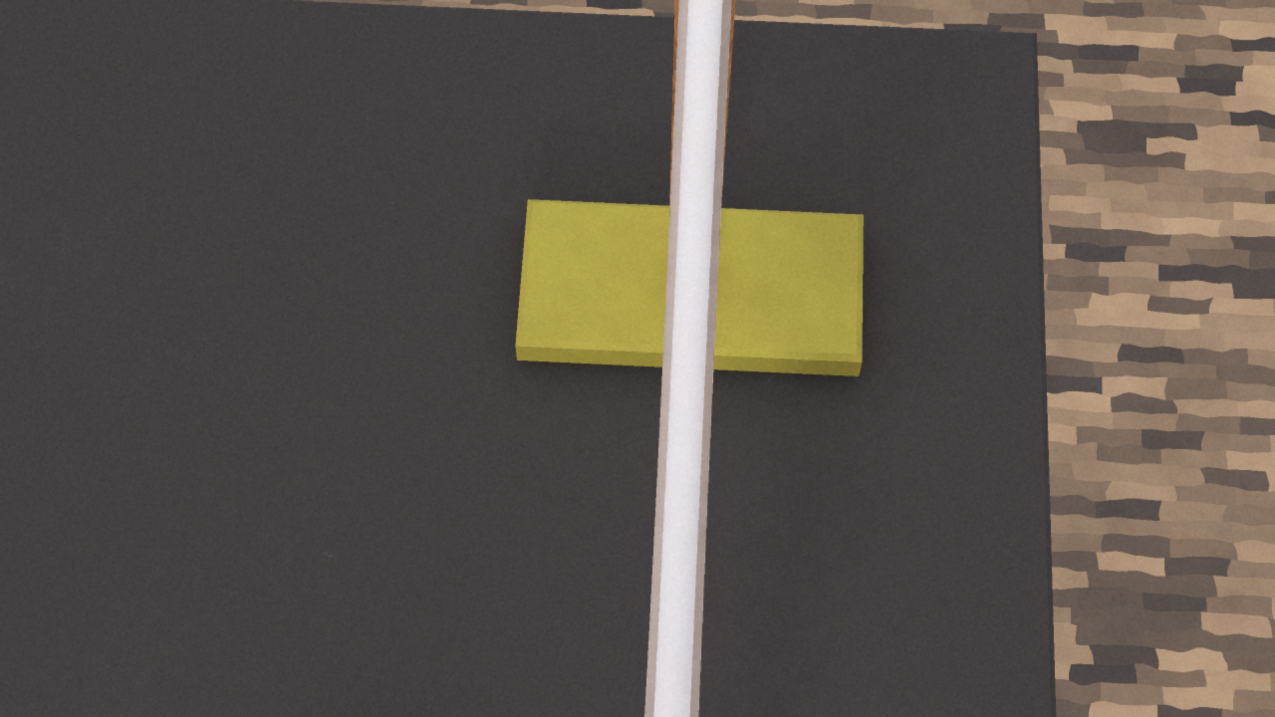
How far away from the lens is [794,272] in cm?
74.4

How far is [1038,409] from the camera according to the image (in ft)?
2.424

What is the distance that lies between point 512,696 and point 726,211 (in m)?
0.180

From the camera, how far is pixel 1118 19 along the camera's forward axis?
5.627 feet

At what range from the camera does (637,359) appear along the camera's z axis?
739 millimetres

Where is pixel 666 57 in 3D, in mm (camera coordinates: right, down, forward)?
(11, -108, 798)

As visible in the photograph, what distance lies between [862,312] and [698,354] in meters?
0.329

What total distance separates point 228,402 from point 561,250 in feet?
0.400

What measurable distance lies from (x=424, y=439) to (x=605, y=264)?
8.4 cm

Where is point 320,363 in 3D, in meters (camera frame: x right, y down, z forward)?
(-0.106, 0.002, 0.746)

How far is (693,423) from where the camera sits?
41.3 centimetres

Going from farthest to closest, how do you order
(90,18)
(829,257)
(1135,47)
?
(1135,47), (90,18), (829,257)

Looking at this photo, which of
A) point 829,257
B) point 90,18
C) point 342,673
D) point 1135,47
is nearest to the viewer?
point 342,673

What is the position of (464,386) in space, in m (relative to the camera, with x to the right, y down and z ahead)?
(-0.058, 0.009, 0.742)

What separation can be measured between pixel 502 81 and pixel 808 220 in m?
0.125

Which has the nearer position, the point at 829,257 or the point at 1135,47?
the point at 829,257

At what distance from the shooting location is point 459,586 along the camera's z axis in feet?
2.337

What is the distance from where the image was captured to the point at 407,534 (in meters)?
0.720

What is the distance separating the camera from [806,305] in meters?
0.739

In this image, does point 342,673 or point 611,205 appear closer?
point 342,673

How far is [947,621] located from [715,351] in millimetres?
116

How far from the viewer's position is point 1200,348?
5.234 ft
